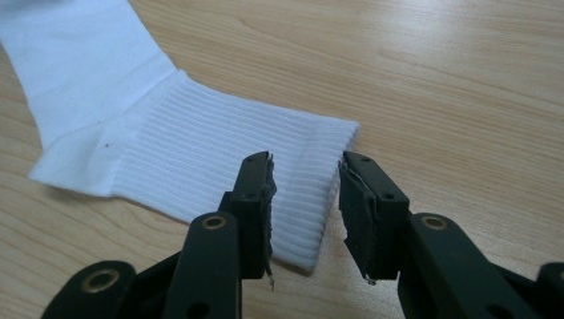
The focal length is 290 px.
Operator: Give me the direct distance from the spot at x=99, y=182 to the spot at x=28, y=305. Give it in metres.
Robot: About 0.057 m
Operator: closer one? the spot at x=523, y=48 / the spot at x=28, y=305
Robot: The spot at x=28, y=305
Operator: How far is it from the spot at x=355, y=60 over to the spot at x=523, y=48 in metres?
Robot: About 0.096 m
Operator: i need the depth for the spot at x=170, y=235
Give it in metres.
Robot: About 0.131 m
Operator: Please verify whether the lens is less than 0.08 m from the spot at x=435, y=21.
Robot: No
